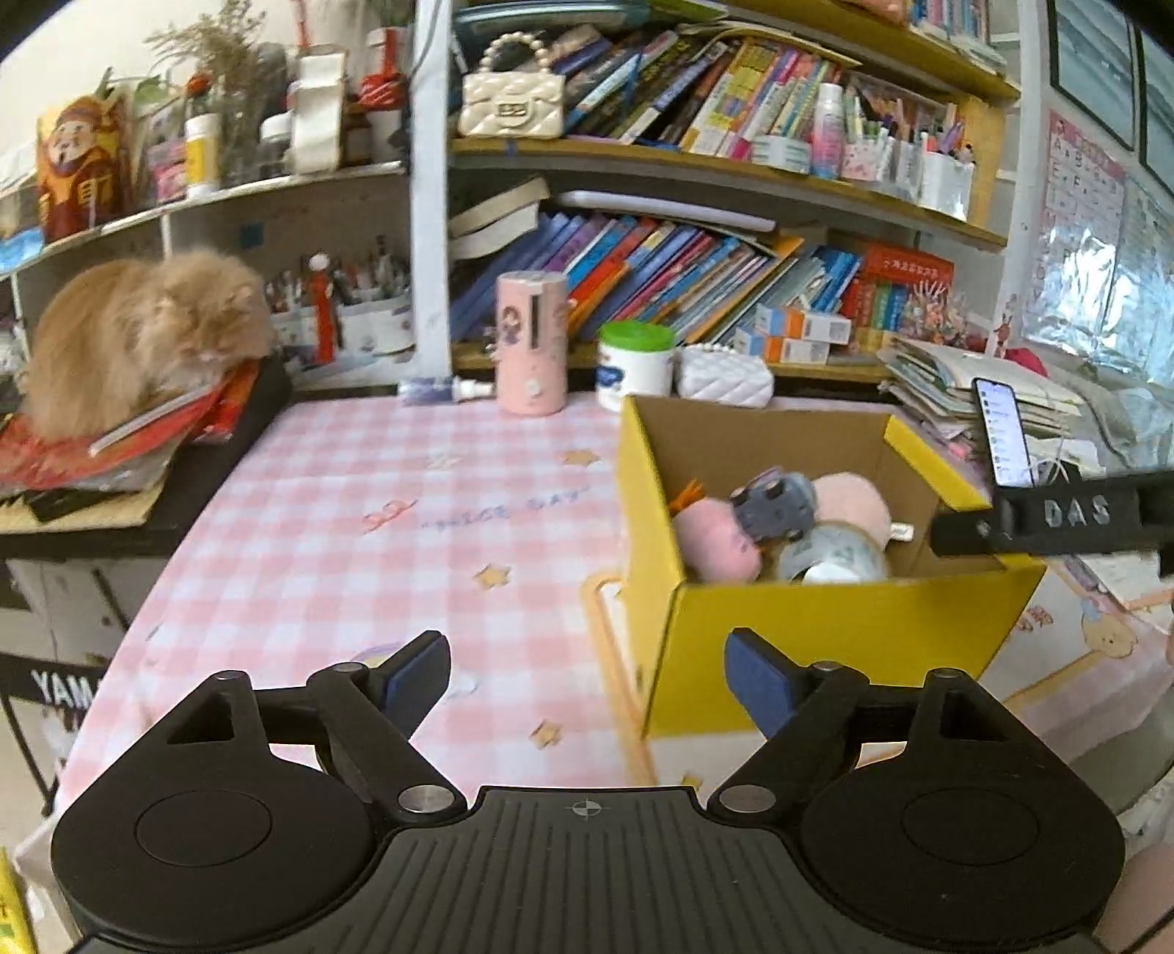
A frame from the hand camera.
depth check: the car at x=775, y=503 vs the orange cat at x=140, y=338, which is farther the orange cat
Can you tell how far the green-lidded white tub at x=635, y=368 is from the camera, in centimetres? ~62.5 cm
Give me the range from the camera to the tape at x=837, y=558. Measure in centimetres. ~35.0 cm
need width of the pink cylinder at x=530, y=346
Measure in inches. ~3.3 in
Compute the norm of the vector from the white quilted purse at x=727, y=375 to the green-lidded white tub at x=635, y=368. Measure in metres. ~0.134 m
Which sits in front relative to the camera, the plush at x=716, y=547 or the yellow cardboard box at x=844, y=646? the yellow cardboard box
